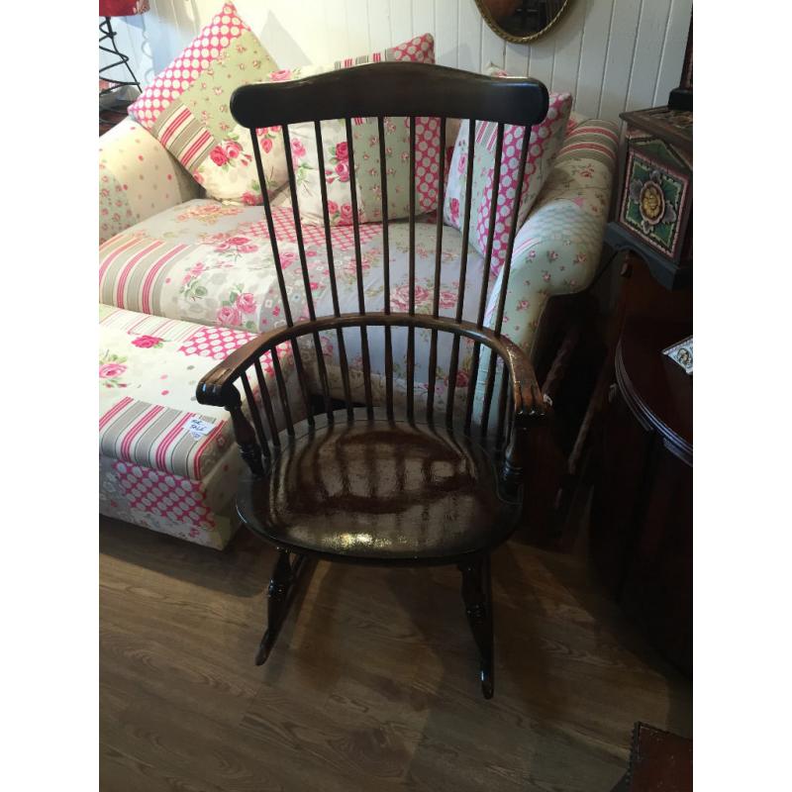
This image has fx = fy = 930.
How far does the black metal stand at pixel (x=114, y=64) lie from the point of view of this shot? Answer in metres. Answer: 2.952 metres
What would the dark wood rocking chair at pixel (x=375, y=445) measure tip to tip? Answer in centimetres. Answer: 117.6 centimetres
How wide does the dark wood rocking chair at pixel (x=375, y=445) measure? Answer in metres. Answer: 0.596 metres
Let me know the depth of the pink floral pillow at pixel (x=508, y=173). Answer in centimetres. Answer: 197.6 centimetres
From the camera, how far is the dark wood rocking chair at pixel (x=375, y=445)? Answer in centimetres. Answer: 184.1 centimetres
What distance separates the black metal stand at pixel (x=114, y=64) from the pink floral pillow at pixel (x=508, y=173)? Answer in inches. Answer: 63.2 inches
